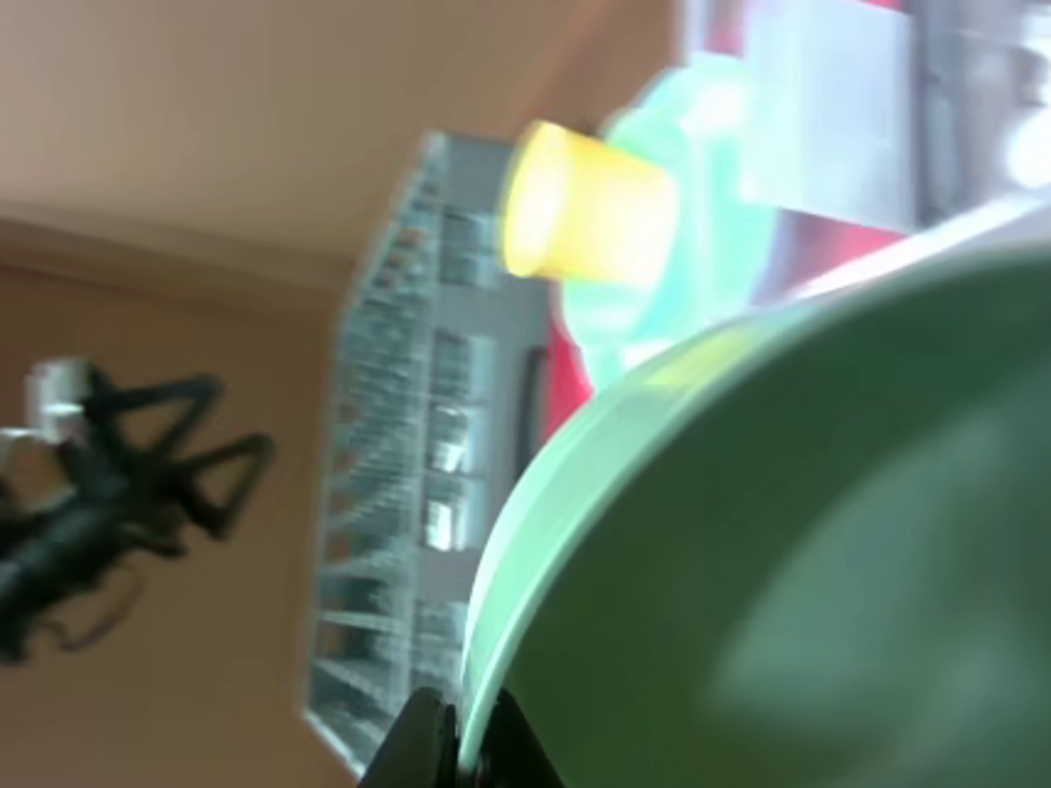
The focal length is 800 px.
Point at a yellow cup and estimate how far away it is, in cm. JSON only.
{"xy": [591, 198], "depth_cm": 36.5}
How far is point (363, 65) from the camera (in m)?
0.731
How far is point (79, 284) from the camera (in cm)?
109.9
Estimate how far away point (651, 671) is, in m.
0.132
